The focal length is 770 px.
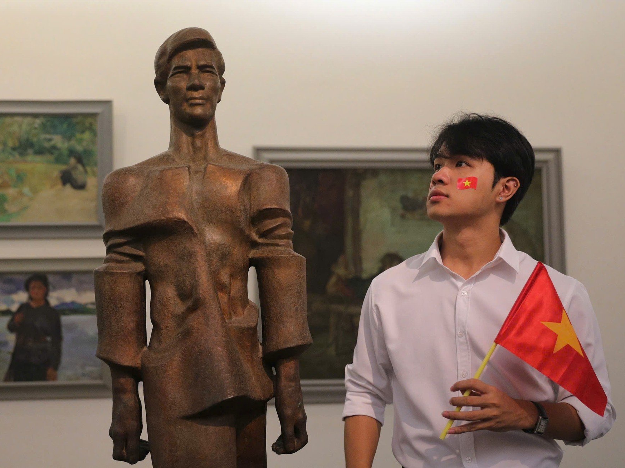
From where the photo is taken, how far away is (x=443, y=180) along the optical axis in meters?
2.58

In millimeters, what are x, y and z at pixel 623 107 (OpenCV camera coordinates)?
(1896, -772, 4738)

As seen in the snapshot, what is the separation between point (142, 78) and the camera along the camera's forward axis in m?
4.51

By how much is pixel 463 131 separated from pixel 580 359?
2.77 ft

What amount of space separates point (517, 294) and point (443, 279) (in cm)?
24

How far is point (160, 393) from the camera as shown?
255 cm

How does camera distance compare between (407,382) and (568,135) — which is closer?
(407,382)

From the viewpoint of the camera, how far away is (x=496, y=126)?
2.63m

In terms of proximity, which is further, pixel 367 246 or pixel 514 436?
pixel 367 246

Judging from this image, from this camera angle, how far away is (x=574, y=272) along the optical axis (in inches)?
183

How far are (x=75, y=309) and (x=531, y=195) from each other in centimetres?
277

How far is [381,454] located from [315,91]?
2.19 m

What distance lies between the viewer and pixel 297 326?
2658 mm

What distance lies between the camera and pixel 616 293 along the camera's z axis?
4.66 metres

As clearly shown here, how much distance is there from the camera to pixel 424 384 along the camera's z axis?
2.48 m

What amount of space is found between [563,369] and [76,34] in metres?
3.42

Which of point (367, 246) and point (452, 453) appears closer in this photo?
point (452, 453)

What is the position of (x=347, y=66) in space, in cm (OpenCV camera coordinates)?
(21, -100, 460)

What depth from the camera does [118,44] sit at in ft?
14.7

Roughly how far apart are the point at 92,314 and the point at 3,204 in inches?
31.9

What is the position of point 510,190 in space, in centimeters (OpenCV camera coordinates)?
(67, -15, 264)
